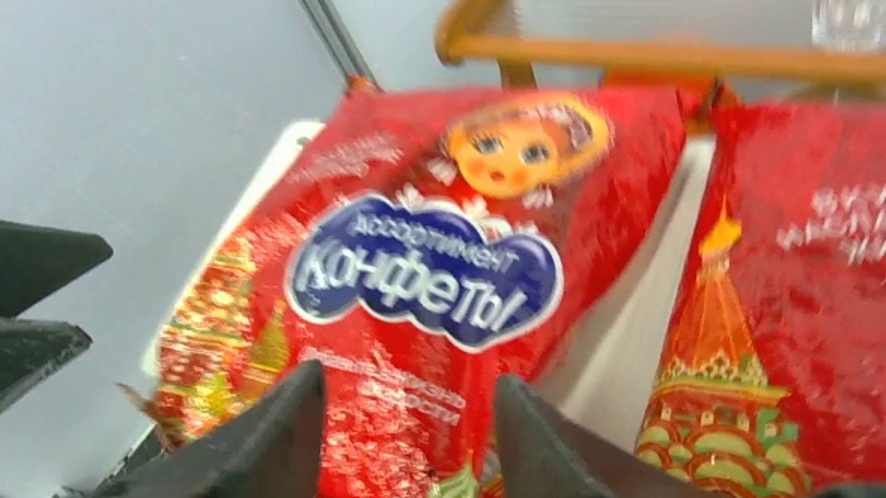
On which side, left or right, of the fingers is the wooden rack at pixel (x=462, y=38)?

right

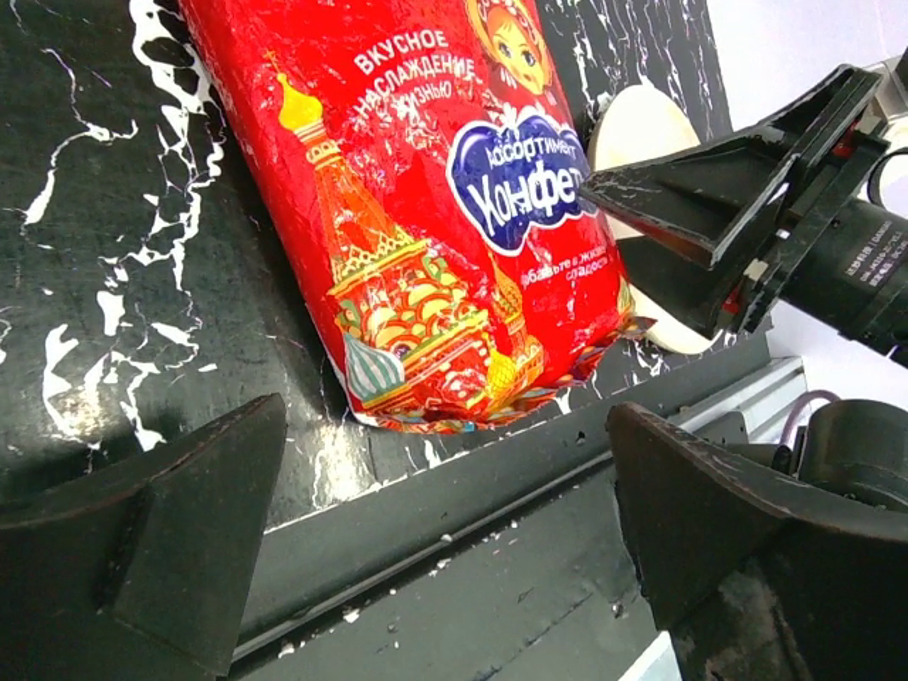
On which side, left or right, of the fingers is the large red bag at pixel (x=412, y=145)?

left

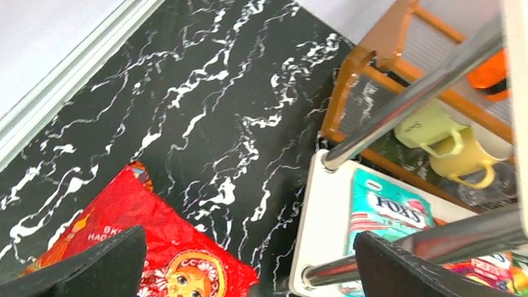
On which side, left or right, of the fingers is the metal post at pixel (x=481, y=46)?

right

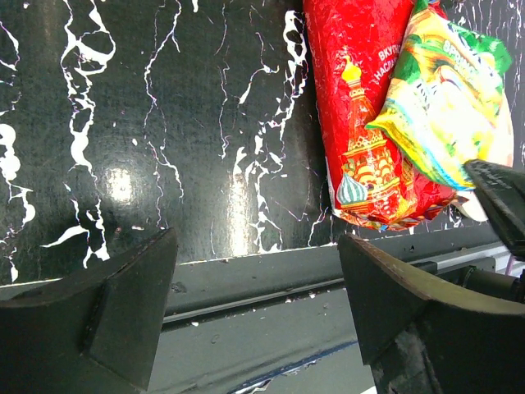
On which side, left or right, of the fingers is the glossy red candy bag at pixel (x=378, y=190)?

right

